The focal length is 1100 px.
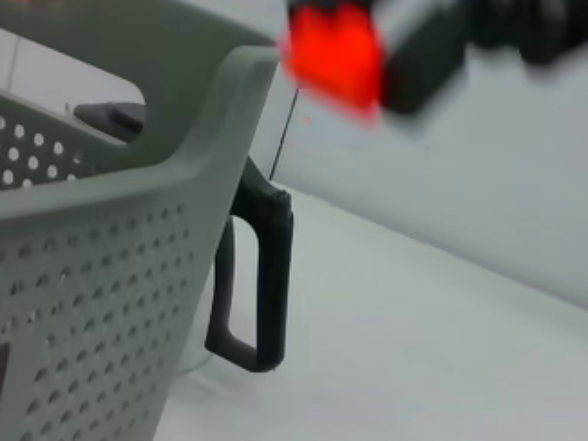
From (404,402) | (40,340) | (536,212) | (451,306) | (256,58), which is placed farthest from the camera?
(536,212)

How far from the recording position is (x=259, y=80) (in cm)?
35.5

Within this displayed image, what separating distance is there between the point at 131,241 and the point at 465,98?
68.3 centimetres

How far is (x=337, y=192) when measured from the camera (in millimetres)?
1029

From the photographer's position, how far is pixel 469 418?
63.2 cm

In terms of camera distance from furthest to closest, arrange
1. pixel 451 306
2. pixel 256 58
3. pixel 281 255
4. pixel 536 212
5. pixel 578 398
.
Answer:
pixel 536 212, pixel 451 306, pixel 578 398, pixel 281 255, pixel 256 58

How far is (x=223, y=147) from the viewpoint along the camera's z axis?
0.353 meters

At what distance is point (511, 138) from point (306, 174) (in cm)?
19.8

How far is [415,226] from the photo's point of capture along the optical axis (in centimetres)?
99.9

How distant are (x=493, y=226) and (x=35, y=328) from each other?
2.362 feet

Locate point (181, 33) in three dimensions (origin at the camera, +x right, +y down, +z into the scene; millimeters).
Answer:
(-43, -72, 422)

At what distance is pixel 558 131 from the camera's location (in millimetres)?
934

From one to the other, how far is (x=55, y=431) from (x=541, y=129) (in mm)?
691

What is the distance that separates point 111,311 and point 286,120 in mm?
726

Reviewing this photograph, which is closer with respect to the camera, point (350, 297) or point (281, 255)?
point (281, 255)

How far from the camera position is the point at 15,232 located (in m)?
0.262

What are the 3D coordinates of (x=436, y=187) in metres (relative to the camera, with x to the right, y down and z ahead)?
(0.128, -0.030, 0.986)

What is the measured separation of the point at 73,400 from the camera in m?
0.328

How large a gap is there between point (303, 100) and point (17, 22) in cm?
59.1

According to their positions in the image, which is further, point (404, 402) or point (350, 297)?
point (350, 297)

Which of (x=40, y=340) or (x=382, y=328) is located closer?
(x=40, y=340)

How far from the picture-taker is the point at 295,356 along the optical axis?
63.9 cm

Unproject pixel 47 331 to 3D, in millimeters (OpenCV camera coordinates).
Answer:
(-66, 30, 297)
